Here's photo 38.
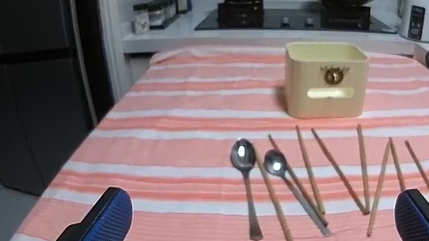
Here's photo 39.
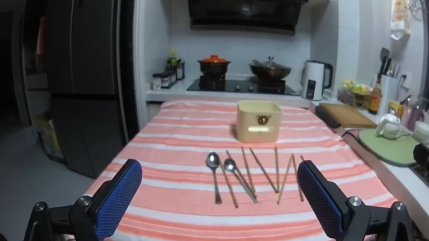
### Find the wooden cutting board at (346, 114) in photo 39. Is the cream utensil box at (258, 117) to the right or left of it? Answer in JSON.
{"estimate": "left"}

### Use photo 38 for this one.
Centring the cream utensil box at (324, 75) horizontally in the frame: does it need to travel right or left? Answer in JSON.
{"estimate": "left"}

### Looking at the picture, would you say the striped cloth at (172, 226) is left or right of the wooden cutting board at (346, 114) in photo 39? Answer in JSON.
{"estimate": "left"}

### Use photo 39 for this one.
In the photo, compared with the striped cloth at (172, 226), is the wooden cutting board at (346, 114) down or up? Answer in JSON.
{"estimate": "up"}

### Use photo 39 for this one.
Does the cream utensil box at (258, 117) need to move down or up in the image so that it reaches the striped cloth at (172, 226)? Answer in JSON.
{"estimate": "down"}

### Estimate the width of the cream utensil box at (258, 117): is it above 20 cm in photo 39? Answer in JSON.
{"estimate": false}

